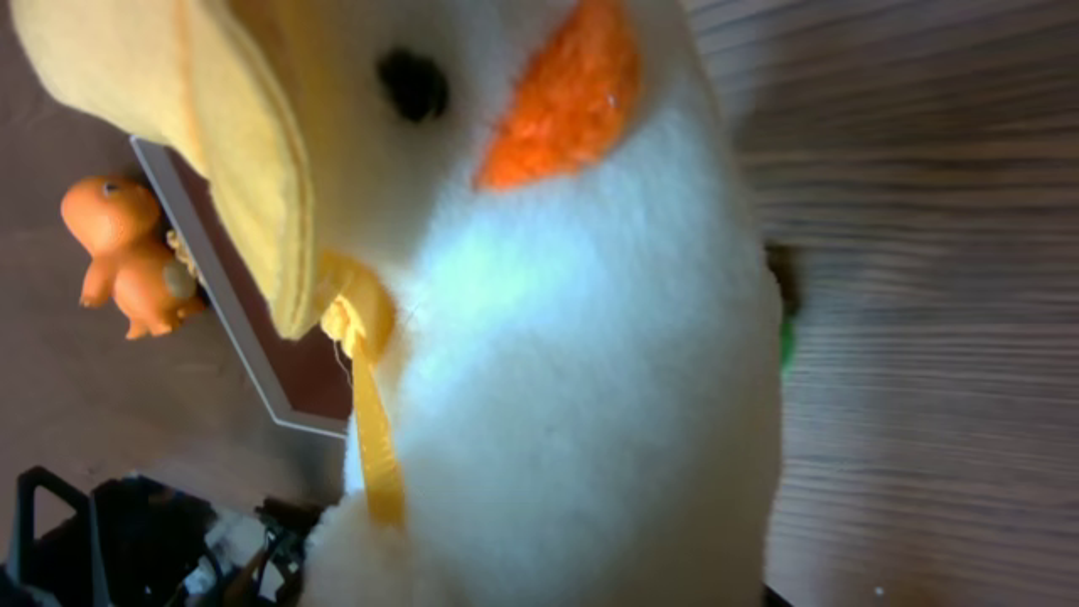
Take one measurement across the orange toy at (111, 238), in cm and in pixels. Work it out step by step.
Physical span ≈ 13.7 cm
Opposite edges: (82, 179), (158, 334)
Span in pixels = sqrt((158 - 82)^2 + (334 - 179)^2) = 173 px
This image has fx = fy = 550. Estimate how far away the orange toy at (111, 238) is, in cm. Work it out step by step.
Depth = focal length * physical span / span in pixels = 550 * 13.7 / 173 = 43.6 cm
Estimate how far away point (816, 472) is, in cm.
29.0
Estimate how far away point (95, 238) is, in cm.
44.8
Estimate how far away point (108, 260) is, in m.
0.449
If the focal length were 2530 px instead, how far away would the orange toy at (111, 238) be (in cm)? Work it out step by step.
Depth = focal length * physical span / span in pixels = 2530 * 13.7 / 173 = 200.4 cm
